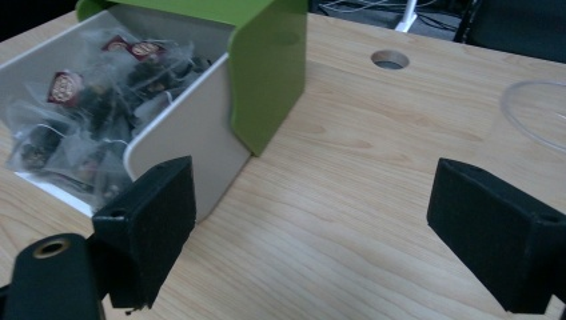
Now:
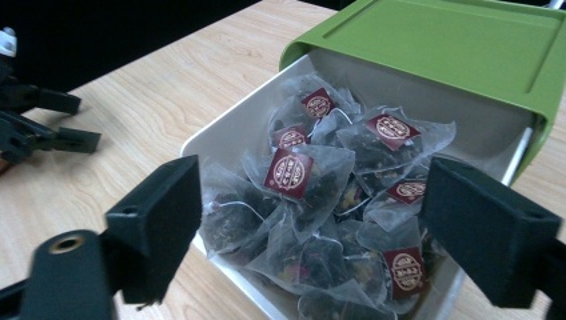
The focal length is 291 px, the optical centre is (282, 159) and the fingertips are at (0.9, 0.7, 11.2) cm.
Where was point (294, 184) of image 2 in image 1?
[68, 96]
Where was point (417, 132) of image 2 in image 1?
[163, 49]
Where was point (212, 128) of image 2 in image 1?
[12, 67]
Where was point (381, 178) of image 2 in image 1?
[153, 91]
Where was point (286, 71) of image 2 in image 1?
[85, 23]
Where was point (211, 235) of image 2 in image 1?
[26, 161]
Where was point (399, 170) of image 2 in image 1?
[162, 82]
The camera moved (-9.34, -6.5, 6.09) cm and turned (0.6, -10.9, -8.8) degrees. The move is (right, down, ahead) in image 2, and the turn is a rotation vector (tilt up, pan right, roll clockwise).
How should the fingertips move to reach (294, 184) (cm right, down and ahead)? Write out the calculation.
Match in image 1: (68, 96)
Lens distortion: small
Corrected for the turn = (68, 96) rotated by (-0.6, 10.9, 8.8) degrees = (154, 81)
Parallax in x = 154 − 294 = -140 px
Pixels from centre = 154 − 282 = -128 px
Depth = (focal length × move right − pixels from centre × move ahead) ÷ parallax = (291 × (-9.34) − (-128) × 6.09) ÷ (-140) = (-2717.94 − (-779.52)) ÷ (-140) = -1938.42 ÷ (-140) = 13.8 cm
Right of the camera = (x − centre x) × depth ÷ focal length = (294 − 282) × 13.8 ÷ 291 = 0.6 cm
Down from the camera = (y − centre y) × depth ÷ focal length = (184 − 159) × 13.8 ÷ 291 = 1.2 cm
Offset = (right, down, depth) − fingertips = (0.6, 1.2, 13.8) − (0.9, 0.7, 11.2) = (-0.3, 0.5, 2.6) cm
Between the fingers? no
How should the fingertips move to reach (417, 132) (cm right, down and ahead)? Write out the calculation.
Match in image 1: (163, 49)
Lens distortion: small
Corrected for the turn = (163, 49) rotated by (-0.6, 10.9, 8.8) degrees = (240, 46)
Parallax in x = 240 − 417 = -177 px
Pixels from centre = 240 − 282 = -42 px
Depth = (focal length × move right − pixels from centre × move ahead) ÷ parallax = (291 × (-9.34) − (-42) × 6.09) ÷ (-177) = (-2717.94 − (-255.78)) ÷ (-177) = -2462.16 ÷ (-177) = 13.9 cm
Right of the camera = (x − centre x) × depth ÷ focal length = (417 − 282) × 13.9 ÷ 291 = 6.4 cm
Down from the camera = (y − centre y) × depth ÷ focal length = (132 − 159) × 13.9 ÷ 291 = -1.3 cm
Offset = (right, down, depth) − fingertips = (6.4, -1.3, 13.9) − (0.9, 0.7, 11.2) = (5.5, -2.0, 2.7) cm
Between the fingers? no
